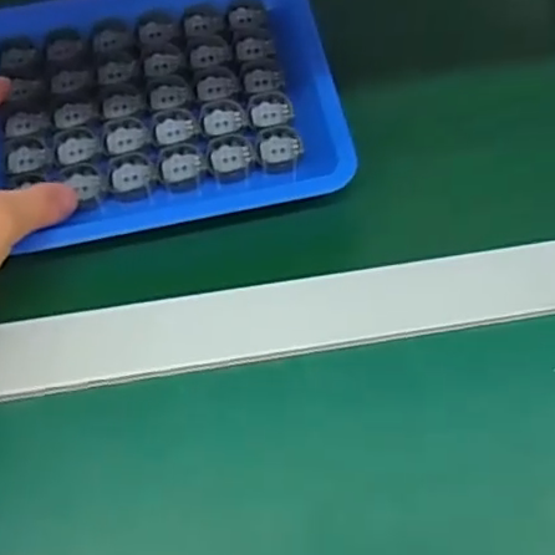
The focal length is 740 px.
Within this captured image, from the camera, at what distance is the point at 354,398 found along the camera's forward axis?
1.326 feet

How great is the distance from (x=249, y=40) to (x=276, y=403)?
23.0cm

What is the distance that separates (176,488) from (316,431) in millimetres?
79

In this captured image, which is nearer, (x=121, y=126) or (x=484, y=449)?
(x=484, y=449)

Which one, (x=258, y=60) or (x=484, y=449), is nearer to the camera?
(x=484, y=449)

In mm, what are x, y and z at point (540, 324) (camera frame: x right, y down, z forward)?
(141, 25, 400)

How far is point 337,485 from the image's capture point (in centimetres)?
39.6

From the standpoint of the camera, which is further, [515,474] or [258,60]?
[258,60]

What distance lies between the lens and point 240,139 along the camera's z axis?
0.445 metres

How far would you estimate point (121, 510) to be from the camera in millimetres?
377

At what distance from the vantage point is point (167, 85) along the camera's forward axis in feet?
1.504

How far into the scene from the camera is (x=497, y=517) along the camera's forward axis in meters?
0.373

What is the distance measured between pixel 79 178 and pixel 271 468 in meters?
0.198

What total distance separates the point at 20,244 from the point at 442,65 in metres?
0.294

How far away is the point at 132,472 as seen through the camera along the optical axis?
0.382m

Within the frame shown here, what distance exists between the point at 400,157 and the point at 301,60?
0.281 feet

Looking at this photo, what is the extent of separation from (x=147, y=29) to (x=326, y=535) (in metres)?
0.325

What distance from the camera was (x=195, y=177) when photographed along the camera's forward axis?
438 millimetres

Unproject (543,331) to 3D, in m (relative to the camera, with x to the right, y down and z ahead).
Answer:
(0.142, 0.029, 0.398)

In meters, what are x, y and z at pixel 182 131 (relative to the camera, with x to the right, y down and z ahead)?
(-0.057, -0.088, 0.447)

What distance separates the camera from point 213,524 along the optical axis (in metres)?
0.387
